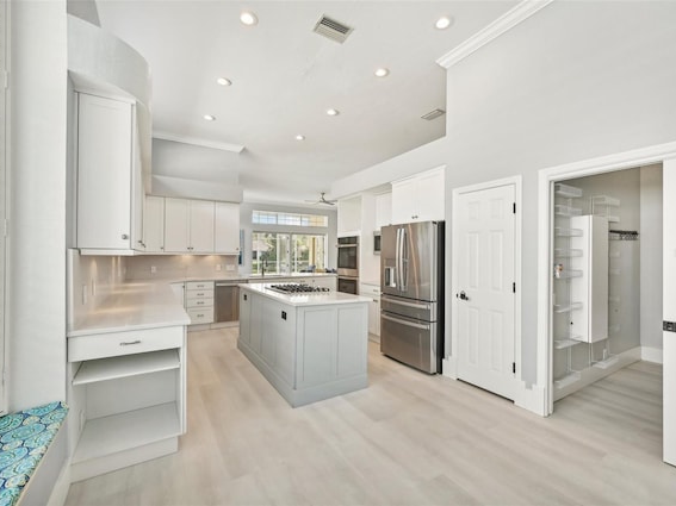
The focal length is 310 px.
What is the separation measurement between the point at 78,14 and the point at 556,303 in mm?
4476

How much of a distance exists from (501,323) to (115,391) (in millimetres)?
3190

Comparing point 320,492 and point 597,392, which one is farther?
point 597,392

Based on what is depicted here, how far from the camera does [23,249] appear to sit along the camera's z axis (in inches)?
60.5

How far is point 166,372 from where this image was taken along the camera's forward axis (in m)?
2.38

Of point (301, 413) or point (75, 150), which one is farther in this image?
point (301, 413)

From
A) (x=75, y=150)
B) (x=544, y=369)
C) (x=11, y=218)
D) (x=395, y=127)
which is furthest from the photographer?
(x=395, y=127)

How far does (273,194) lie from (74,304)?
26.9 ft

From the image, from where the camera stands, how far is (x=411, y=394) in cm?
298

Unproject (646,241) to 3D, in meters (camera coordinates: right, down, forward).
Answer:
(3.84, -0.15, 3.93)

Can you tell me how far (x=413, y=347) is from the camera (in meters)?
3.65

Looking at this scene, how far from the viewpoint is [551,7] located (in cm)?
252

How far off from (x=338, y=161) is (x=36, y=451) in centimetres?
611

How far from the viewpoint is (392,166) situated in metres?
4.27

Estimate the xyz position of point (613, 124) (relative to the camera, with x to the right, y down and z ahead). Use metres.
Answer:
(1.93, -0.90, 2.21)

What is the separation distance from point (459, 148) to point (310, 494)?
324 centimetres

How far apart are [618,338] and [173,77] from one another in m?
5.95

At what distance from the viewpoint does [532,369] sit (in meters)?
2.67

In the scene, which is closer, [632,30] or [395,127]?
[632,30]

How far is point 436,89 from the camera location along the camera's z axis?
3.80m

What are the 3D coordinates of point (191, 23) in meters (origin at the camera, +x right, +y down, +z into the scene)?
(-1.26, -1.97, 2.66)

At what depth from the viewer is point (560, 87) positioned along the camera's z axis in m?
2.49

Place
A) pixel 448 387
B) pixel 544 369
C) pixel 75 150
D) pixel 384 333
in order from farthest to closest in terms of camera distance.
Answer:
pixel 384 333 → pixel 448 387 → pixel 544 369 → pixel 75 150
